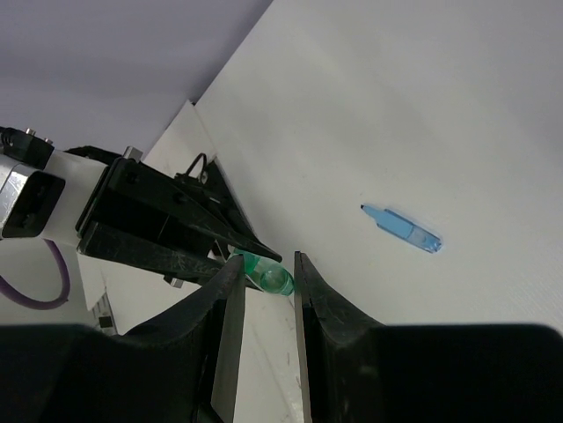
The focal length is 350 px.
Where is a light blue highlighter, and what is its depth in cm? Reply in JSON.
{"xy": [393, 224], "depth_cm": 45.2}
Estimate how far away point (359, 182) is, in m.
0.50
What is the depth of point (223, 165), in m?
0.68
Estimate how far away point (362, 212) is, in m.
0.49
